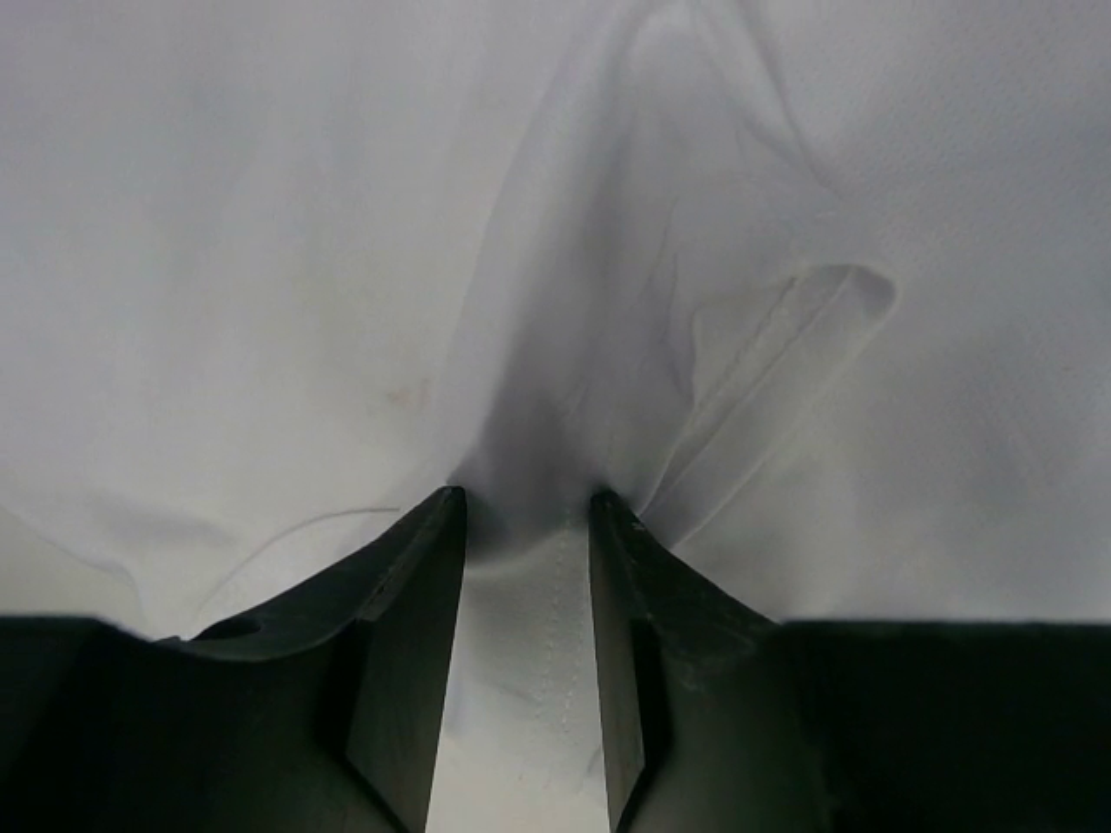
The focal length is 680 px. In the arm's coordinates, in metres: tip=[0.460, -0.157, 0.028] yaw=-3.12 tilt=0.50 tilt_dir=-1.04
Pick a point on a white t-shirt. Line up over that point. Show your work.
White t-shirt: pixel (261, 261)
Going straight down, the gripper lands at: (527, 497)
Gap right in the picture: about -0.060 m
Gap up in the picture: about 0.049 m
Picture right, in the arm's axes = (cos(yaw), sin(yaw)) = (cos(-3.12), sin(-3.12)) = (-1.000, -0.022)
Picture up, in the arm's axes = (-sin(yaw), cos(yaw)) = (0.022, -1.000)
Move = gap right * picture right + gap up * picture up = -0.060 * (-1.000, -0.022) + 0.049 * (0.022, -1.000) = (0.061, -0.048) m
Goal = tip + move = (0.460, -0.157) + (0.061, -0.048) = (0.521, -0.205) m
Length of the move = sqrt(0.061^2 + (-0.048)^2) = 0.078 m
Already lined up (within 0.02 m)? 0.078 >= 0.02, so no
